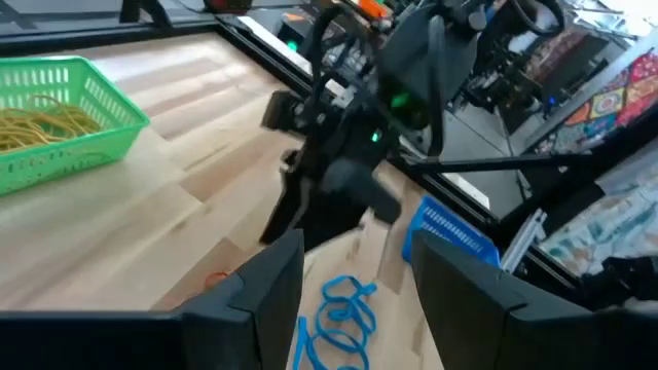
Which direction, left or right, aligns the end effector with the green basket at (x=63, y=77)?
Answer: left
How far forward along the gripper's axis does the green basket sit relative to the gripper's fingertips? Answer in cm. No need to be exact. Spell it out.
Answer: twenty-seven centimetres
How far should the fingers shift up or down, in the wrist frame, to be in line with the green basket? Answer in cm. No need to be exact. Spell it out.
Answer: five centimetres up
